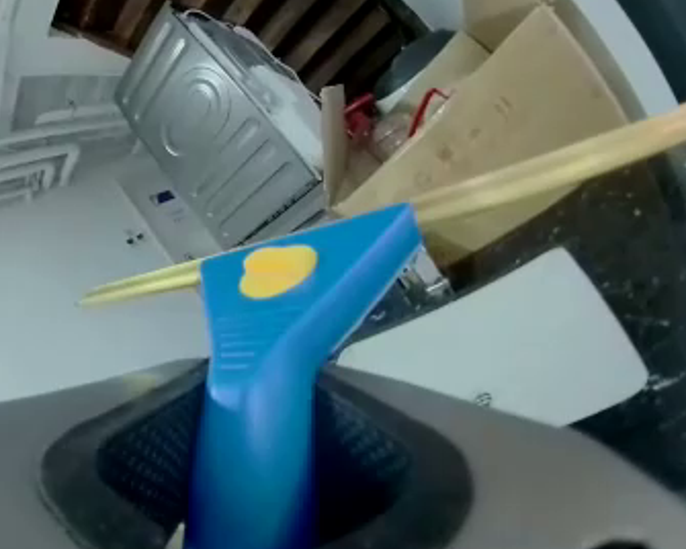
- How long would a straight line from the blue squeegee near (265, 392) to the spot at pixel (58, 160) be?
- 2.623 metres
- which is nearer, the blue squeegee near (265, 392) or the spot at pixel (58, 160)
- The blue squeegee near (265, 392)
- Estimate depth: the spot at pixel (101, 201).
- 2.028 metres
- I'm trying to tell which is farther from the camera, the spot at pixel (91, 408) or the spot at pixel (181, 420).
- The spot at pixel (181, 420)
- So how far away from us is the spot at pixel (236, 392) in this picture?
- 0.091 metres
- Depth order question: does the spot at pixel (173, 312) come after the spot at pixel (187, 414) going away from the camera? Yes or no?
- Yes
